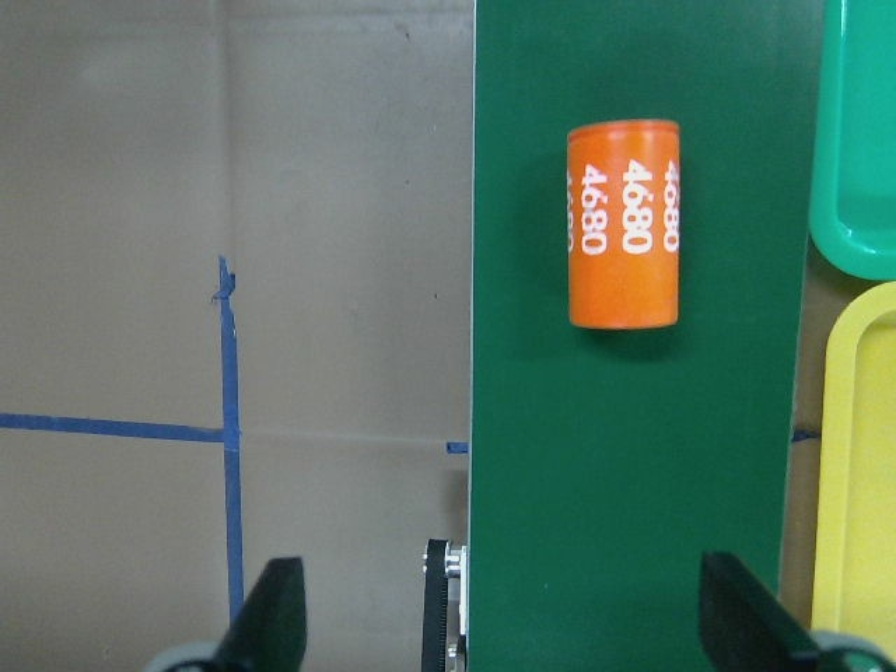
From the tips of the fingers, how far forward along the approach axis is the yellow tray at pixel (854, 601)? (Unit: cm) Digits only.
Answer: 20
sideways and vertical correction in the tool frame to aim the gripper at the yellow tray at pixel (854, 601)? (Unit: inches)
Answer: 9 to the right, 4 down
